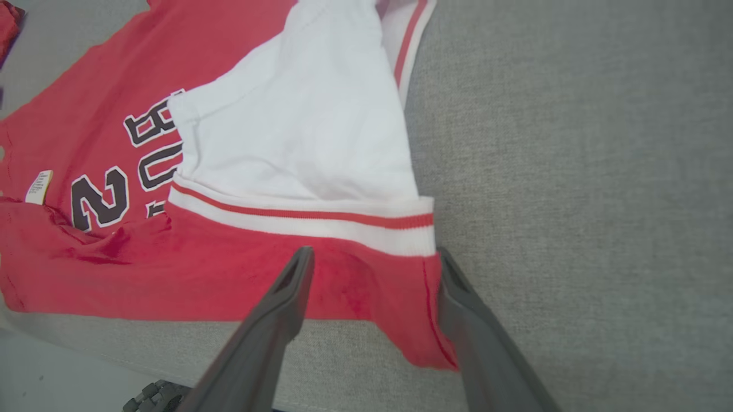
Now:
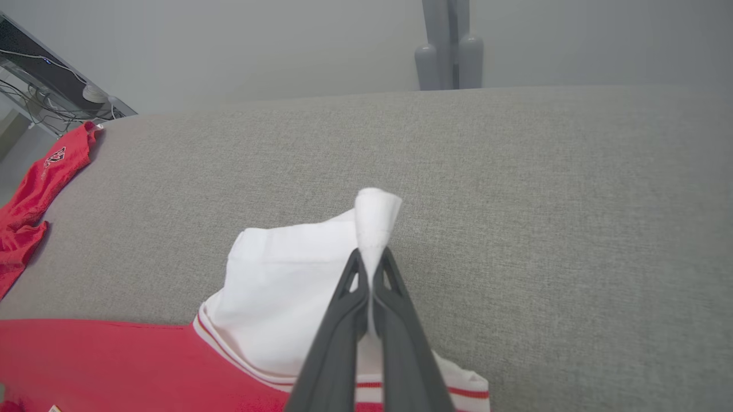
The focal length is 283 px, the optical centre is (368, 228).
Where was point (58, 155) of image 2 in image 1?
out of view
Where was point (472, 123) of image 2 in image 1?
out of view
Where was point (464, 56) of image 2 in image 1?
out of view
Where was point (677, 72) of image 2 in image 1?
out of view
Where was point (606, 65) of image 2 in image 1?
out of view
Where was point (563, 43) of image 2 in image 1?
out of view
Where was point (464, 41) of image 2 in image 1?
out of view
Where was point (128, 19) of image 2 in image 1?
out of view
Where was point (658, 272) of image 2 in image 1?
out of view
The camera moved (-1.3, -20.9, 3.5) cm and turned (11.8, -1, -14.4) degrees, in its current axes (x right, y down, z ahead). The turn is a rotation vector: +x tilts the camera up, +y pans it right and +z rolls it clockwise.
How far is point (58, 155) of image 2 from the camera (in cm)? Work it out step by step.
Same point in image 1: out of view, so can't triangulate
Depth by eye ≈ 38.3 cm
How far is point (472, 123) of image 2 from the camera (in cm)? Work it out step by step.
Same point in image 1: out of view, so can't triangulate
Depth by eye ≈ 21.6 cm
